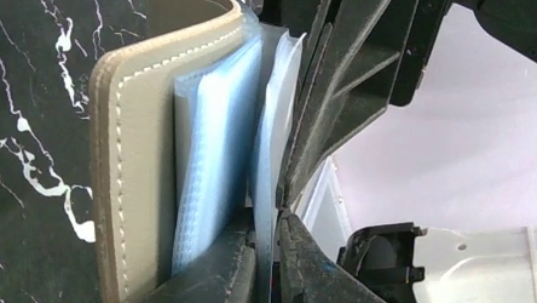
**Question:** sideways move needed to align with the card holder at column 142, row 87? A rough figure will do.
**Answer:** left by 19 mm

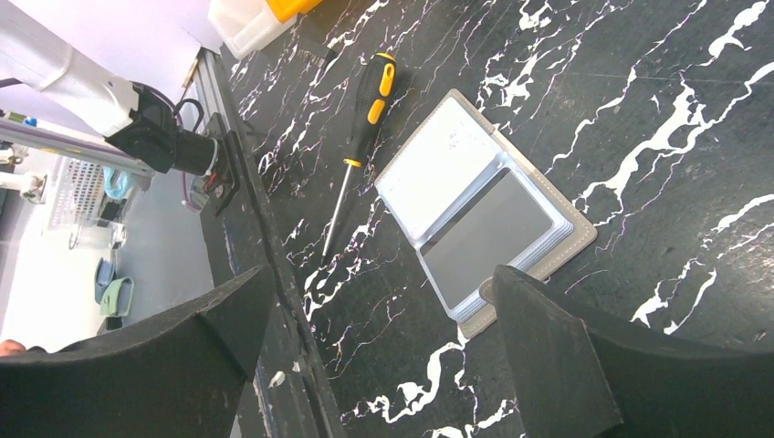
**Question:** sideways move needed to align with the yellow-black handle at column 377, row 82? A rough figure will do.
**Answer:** left by 4 mm

